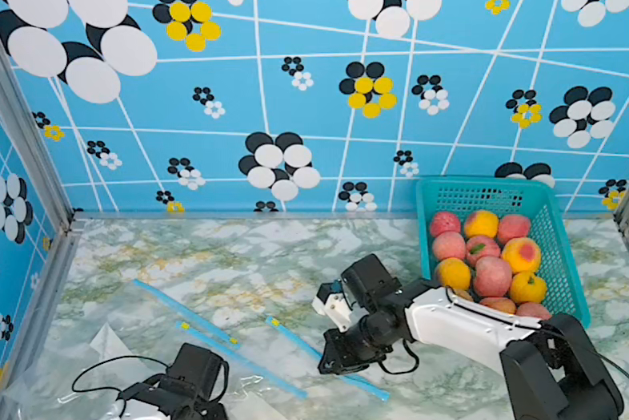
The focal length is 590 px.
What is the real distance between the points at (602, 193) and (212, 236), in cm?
81.3
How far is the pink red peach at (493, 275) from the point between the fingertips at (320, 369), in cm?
35.1
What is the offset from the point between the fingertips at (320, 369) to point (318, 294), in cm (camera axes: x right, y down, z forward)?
-0.4, -12.6, -2.4
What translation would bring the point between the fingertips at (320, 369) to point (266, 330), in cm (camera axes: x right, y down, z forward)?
-9.6, -5.8, 6.4
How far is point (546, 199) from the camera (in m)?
1.121
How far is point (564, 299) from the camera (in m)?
0.998
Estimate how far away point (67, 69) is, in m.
1.014
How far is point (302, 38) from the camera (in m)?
0.977
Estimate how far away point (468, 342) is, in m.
0.668
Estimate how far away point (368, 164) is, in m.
1.190
